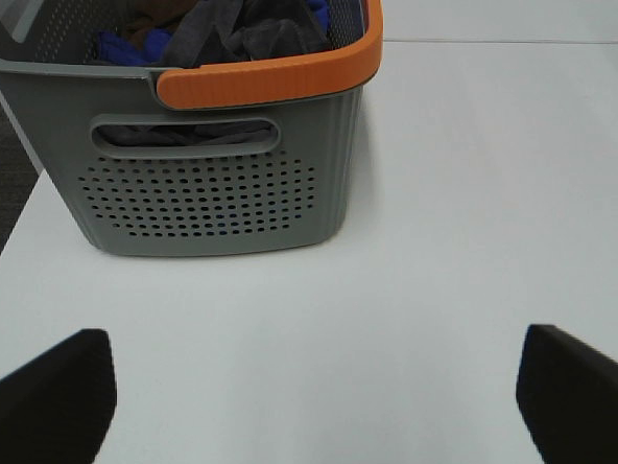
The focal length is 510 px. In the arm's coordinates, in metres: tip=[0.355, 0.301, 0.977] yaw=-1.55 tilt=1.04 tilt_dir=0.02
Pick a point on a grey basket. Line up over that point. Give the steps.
Grey basket: pixel (215, 200)
Spot straight below the gripper: below the picture
Offset right in the picture ≈ -0.072 m
Offset up in the picture ≈ 0.208 m
Picture right, in the arm's axes = (cos(yaw), sin(yaw)) = (cos(-1.55), sin(-1.55)) = (0.021, -1.000)
Picture up, in the arm's axes = (-sin(yaw), cos(yaw)) = (1.000, 0.021)
Move = offset right · picture right + offset up · picture up = -0.072 · (0.021, -1.000) + 0.208 · (1.000, 0.021) = (0.206, 0.076) m
Goal = tip + move = (0.355, 0.301) + (0.206, 0.076) = (0.561, 0.377) m
Distance to move = √(0.206² + 0.076²) = 0.220 m
Already lined up (within 0.02 m)? 0.220 ≥ 0.02, so no
